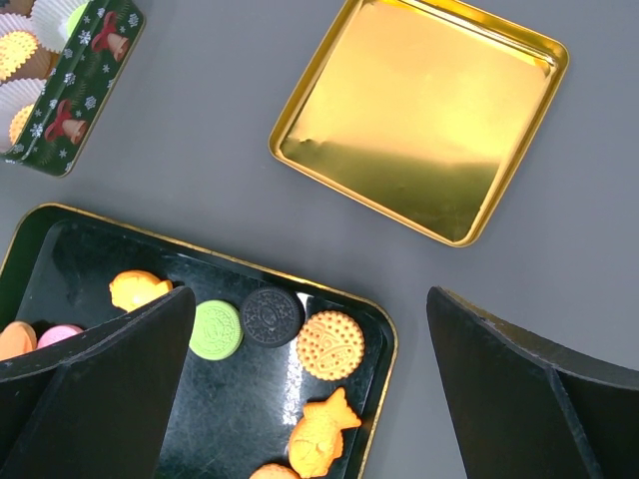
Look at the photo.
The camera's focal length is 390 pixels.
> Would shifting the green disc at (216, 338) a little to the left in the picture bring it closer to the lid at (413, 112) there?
No
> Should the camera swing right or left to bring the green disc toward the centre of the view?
Left
